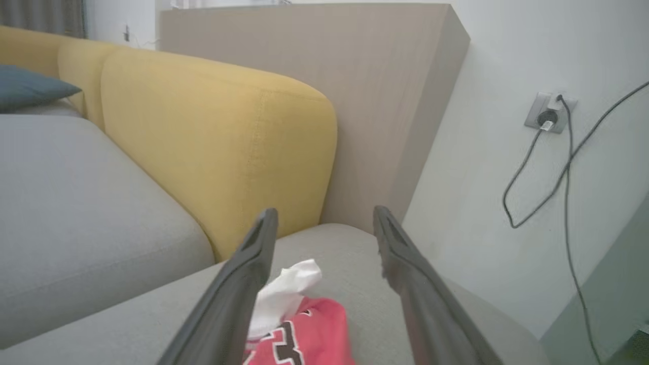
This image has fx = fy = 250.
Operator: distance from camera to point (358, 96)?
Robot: 661 mm.
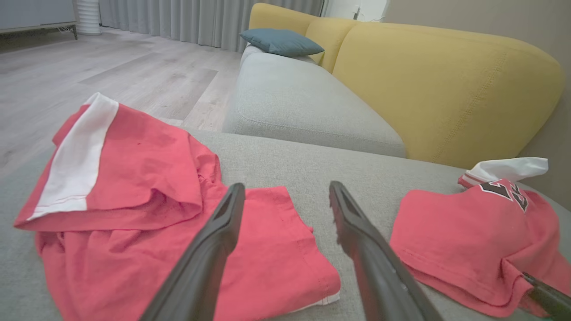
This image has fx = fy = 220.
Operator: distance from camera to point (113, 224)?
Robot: 179 mm.
